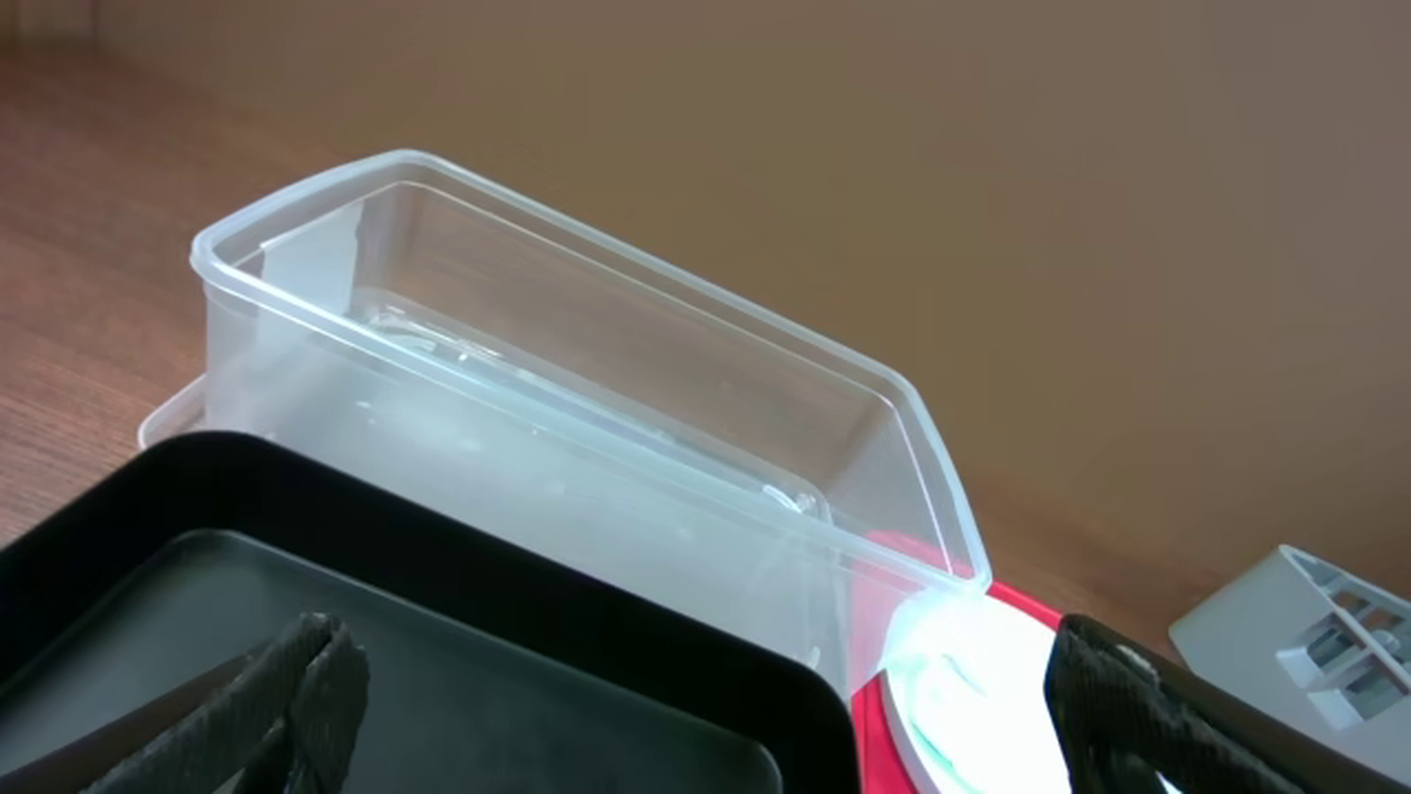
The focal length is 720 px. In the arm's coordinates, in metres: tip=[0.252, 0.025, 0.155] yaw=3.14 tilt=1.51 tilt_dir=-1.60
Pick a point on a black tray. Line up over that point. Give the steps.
Black tray: pixel (552, 687)
Spot straight below the gripper: below the image
Error right in the image ≈ 0.013 m
Error up in the image ≈ 0.114 m
Image right, in the arm's axes = (cos(yaw), sin(yaw)) = (cos(3.14), sin(3.14)) = (-1.000, 0.002)
Image up, in the arm's axes = (-sin(yaw), cos(yaw)) = (-0.002, -1.000)
Move = error right * image right + error up * image up = 0.013 * (-1.000, 0.002) + 0.114 * (-0.002, -1.000) = (-0.013, -0.114) m
Target = tip + move = (0.252, 0.025) + (-0.013, -0.114) = (0.239, -0.089) m
Distance to move = sqrt((-0.013)^2 + (-0.114)^2) = 0.115 m
Lined up before moving (within 0.02 m)? 0.115 >= 0.02, so no
